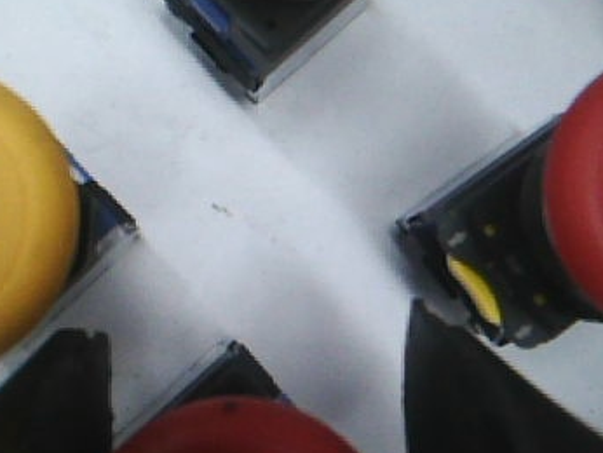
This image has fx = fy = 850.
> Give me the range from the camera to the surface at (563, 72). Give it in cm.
roughly 18.8 centimeters
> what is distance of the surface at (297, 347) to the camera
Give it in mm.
roughly 175 millimeters
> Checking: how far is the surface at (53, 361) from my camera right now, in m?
roughly 0.107 meters
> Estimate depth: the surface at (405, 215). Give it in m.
roughly 0.180 meters
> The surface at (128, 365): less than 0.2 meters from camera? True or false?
true
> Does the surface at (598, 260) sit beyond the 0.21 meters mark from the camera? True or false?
false
